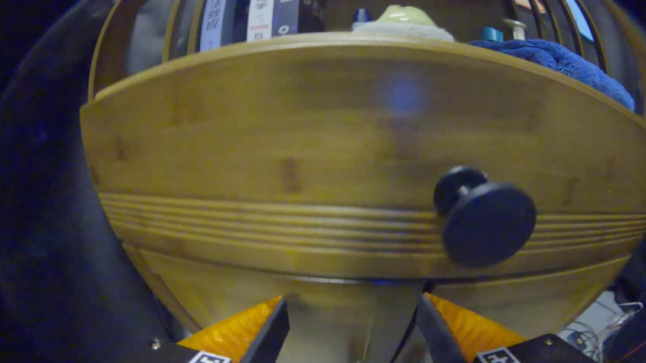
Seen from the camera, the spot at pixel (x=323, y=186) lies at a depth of 122 mm.
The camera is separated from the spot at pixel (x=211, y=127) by 120 mm.
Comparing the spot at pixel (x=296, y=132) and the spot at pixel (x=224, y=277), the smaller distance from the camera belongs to the spot at pixel (x=296, y=132).
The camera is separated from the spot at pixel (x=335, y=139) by 113 mm.
